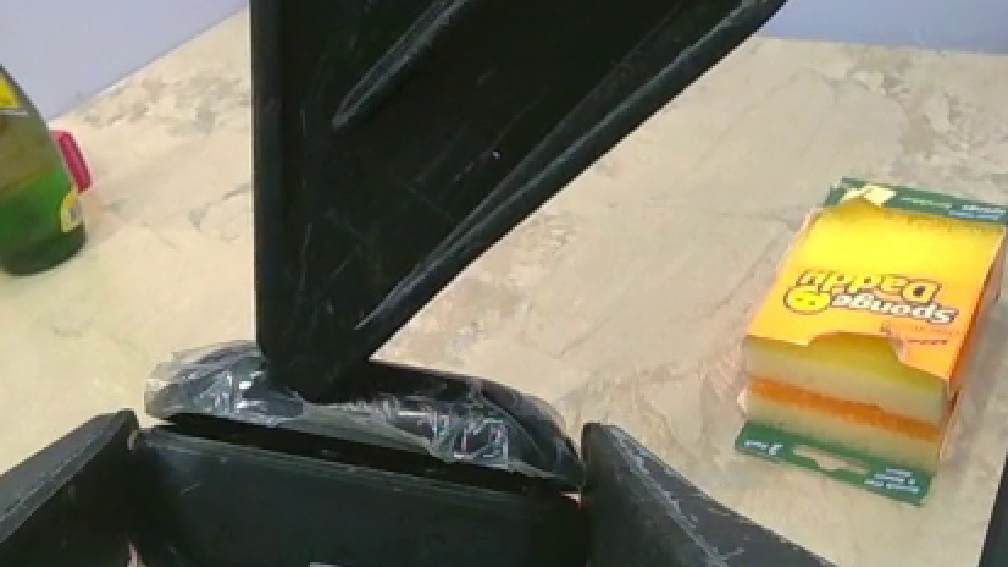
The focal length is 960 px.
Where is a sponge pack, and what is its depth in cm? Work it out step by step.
Pixel: (860, 345)
Edge pixels: (769, 292), (967, 361)
Span in the image = √((967 - 769)² + (361 - 292)²) = 210 px
Actual span ≈ 7.2 cm
Depth = focal length · actual span / span in the image = 960 · 7.2 / 210 = 32.9 cm
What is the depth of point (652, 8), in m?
0.110
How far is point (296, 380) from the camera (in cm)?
12.9
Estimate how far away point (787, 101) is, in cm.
58.6
